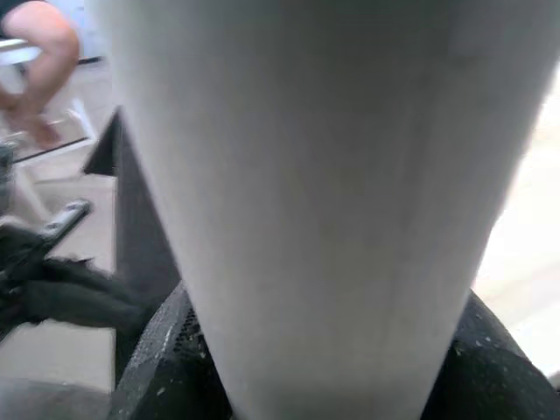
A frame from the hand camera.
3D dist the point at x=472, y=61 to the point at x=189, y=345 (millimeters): 59
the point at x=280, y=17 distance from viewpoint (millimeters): 36
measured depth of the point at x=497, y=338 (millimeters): 63
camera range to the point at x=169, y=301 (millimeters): 72
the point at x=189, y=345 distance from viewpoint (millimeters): 62
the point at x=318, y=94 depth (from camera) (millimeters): 39
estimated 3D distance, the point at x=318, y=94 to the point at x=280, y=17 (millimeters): 9
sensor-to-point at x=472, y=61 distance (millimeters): 39
